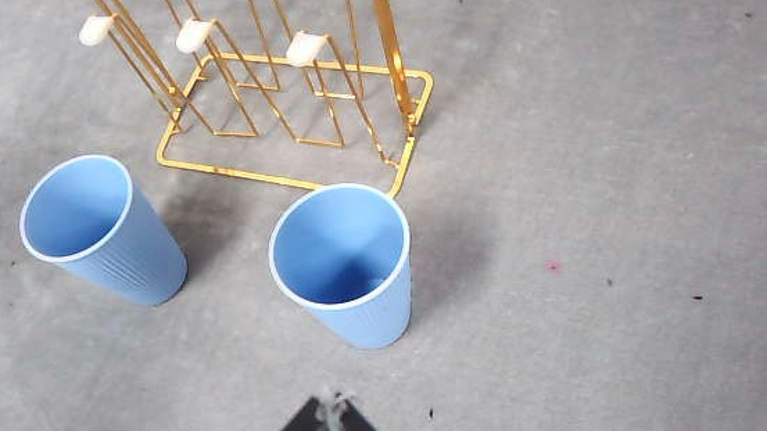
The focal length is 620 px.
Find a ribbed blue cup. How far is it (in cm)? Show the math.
Location: (90, 222)
Opposite edges: (34, 190), (183, 256)
Size in pixels = √((183 − 34)² + (256 − 190)²) = 163 px
Physical size ≈ 11.4 cm
Depth = focal length × physical size ÷ size in pixels = 620 × 11.4 ÷ 163 = 43.4 cm
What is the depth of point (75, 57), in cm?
64.6
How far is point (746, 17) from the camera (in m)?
0.476
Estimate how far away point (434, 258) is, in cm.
45.9
